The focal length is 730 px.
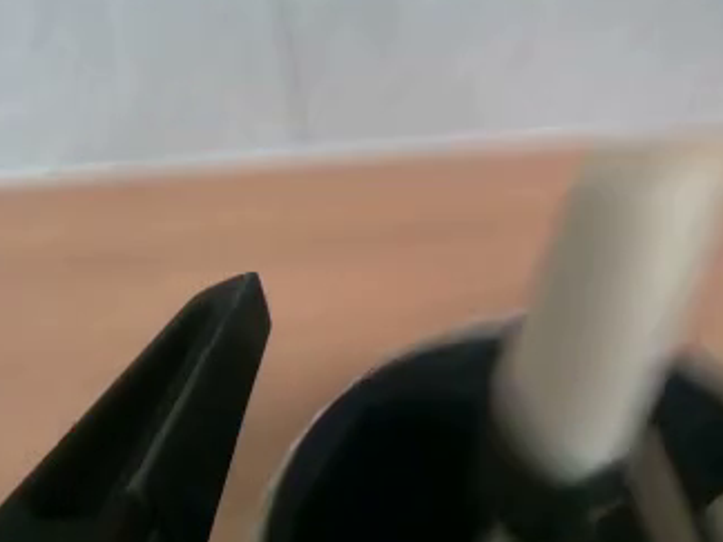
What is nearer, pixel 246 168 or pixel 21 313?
pixel 21 313

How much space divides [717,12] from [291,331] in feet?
1.485

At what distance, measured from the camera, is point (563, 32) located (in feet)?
2.001

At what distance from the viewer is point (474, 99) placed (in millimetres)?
648

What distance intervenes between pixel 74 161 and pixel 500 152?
372 mm

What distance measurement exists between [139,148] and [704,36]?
502mm

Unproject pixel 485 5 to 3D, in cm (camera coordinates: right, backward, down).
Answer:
(10.2, -59.6, -21.5)

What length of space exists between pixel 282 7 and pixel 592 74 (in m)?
0.268

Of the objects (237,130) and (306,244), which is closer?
(306,244)

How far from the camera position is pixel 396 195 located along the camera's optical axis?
2.027 feet

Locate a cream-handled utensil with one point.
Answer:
(619, 295)

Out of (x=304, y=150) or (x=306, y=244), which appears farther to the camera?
(x=304, y=150)

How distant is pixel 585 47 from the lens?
61.9 centimetres

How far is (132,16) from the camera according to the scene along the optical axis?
0.601 m

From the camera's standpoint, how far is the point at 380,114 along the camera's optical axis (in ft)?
2.160

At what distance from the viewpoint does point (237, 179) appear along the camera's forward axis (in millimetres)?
643

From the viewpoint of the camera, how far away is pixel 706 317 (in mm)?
484

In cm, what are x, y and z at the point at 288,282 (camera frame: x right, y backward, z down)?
(-4.9, -53.0, 0.9)
